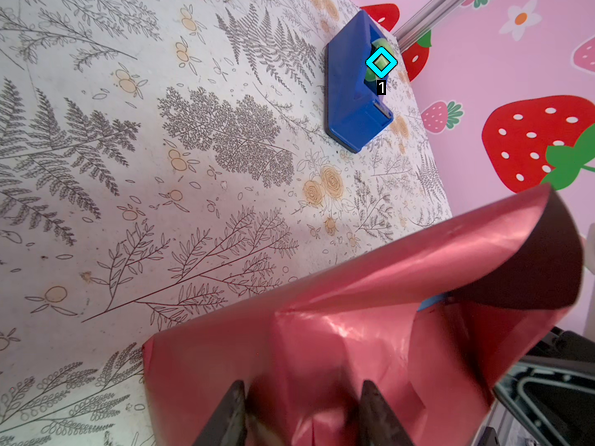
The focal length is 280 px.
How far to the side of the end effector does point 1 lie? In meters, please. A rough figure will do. right 0.10
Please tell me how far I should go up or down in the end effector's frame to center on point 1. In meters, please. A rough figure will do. up 0.11
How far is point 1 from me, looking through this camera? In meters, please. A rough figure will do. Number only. 0.35
